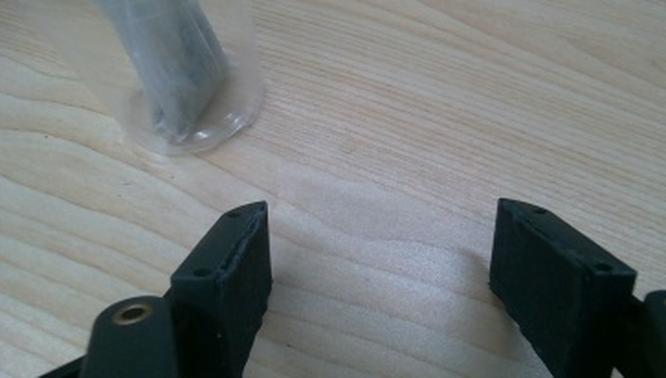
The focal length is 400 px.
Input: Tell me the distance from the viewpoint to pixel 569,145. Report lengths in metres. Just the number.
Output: 0.129
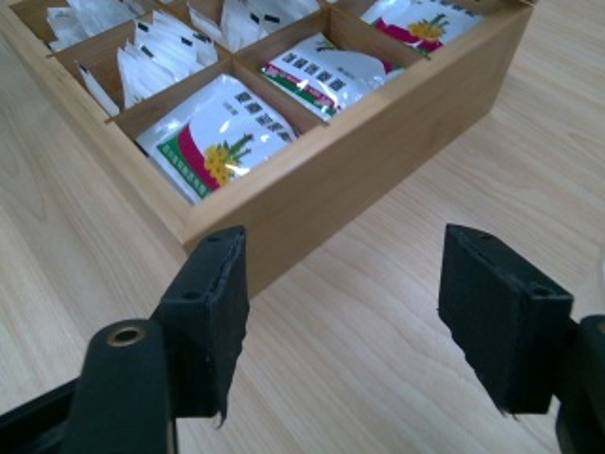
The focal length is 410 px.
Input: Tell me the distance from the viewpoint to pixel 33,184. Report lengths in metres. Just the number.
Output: 0.266
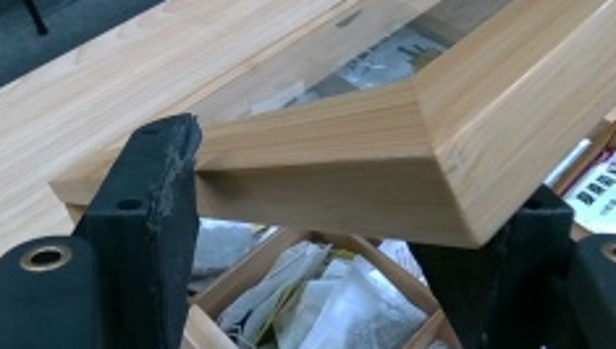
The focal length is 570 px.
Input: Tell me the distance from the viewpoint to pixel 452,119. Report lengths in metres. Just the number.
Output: 0.077
